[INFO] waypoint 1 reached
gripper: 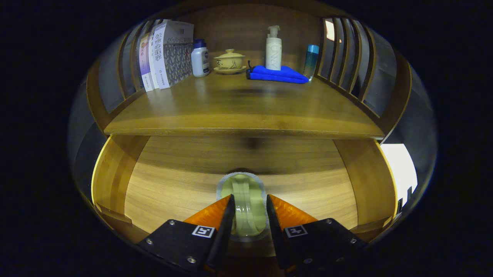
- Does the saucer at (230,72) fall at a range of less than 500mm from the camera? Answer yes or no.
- yes
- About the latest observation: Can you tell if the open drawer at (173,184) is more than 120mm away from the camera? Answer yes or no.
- yes
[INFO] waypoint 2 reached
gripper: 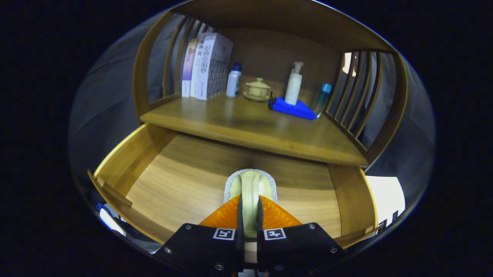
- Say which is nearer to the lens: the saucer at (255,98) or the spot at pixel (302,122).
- the spot at pixel (302,122)
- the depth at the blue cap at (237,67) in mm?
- 309mm
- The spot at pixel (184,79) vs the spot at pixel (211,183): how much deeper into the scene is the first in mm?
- 56mm
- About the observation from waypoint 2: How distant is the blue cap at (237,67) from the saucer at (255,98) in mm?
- 129mm
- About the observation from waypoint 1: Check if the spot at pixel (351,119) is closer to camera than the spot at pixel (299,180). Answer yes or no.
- yes
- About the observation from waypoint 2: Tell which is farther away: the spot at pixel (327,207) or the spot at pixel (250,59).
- the spot at pixel (250,59)
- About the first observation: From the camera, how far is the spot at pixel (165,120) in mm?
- 130mm
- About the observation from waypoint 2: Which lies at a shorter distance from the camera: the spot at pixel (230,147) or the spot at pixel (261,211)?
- the spot at pixel (261,211)
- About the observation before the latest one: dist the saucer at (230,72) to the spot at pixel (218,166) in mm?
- 254mm
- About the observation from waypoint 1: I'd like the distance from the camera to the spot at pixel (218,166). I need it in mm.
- 217mm
